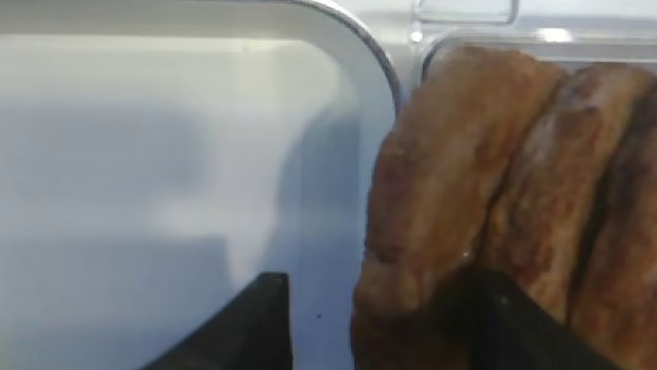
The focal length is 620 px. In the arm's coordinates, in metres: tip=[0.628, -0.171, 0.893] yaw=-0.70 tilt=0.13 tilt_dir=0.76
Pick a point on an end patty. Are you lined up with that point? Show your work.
End patty: pixel (439, 237)
Going straight down, the gripper lands at: (383, 319)
Gap right in the picture ~ 0.010 m
Gap up in the picture ~ 0.019 m
Picture right, in the arm's axes = (cos(yaw), sin(yaw)) = (cos(-0.70), sin(-0.70)) = (0.765, -0.644)
Picture up, in the arm's axes = (-sin(yaw), cos(yaw)) = (0.644, 0.765)
Move = gap right * picture right + gap up * picture up = 0.010 * (0.765, -0.644) + 0.019 * (0.644, 0.765) = (0.020, 0.008) m
New position = tip + move = (0.628, -0.171) + (0.020, 0.008) = (0.648, -0.163) m
Length of the move = sqrt(0.020**2 + 0.008**2) = 0.022 m
Lined up (within 0.02 m)? 0.022 >= 0.02, so no
